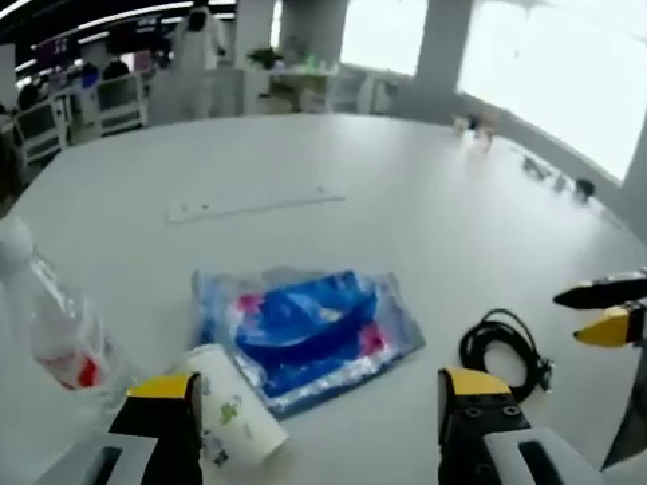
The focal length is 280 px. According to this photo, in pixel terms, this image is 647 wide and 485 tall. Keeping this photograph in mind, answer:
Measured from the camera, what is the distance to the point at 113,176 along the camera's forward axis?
478mm

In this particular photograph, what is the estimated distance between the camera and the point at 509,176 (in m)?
0.80

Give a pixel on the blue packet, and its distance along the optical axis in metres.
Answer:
(307, 330), 0.220 metres

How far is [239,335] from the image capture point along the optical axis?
200 millimetres

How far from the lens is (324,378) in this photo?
0.703ft

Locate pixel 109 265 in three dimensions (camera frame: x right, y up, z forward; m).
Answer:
(-0.273, -0.027, 0.287)

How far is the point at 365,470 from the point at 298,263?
239 mm

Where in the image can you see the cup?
[233,405]

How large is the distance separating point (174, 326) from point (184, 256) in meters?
0.10

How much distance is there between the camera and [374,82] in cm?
255.7

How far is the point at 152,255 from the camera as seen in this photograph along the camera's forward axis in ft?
1.03

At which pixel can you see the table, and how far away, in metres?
(298, 165), 0.573 metres

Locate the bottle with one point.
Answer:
(42,315)

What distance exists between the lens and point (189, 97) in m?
1.01

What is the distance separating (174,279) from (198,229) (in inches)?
3.83

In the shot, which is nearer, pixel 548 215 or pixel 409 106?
pixel 548 215

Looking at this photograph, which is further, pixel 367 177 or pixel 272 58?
pixel 272 58

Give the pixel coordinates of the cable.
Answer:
(508, 354)

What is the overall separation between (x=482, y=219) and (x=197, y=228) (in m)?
0.52

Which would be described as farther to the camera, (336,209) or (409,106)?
(409,106)

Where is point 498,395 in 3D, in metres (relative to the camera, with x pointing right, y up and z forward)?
(0.064, -0.054, 0.077)

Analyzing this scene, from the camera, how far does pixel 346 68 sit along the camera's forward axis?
2.51 m
